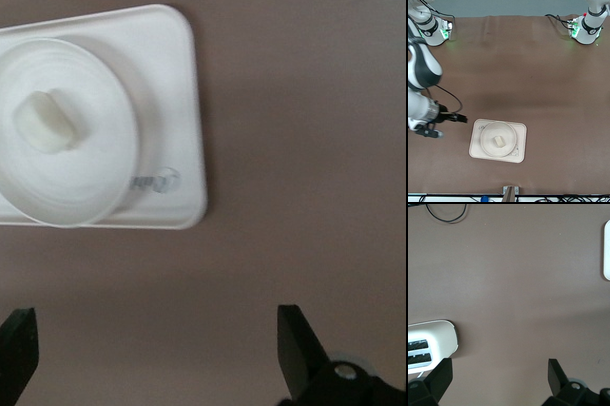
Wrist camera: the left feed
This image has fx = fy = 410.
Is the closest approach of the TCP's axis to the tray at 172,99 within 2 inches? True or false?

false

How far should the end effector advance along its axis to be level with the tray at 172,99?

~0.243 metres

